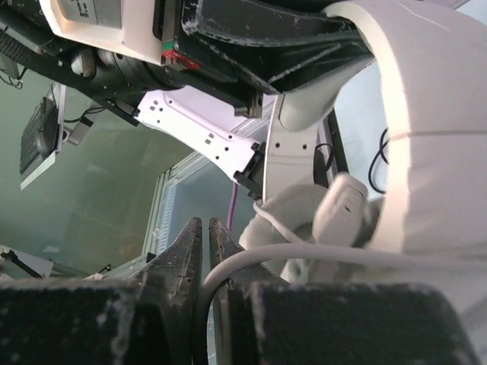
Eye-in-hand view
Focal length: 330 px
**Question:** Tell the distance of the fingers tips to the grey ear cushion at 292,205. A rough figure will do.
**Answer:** 9 cm

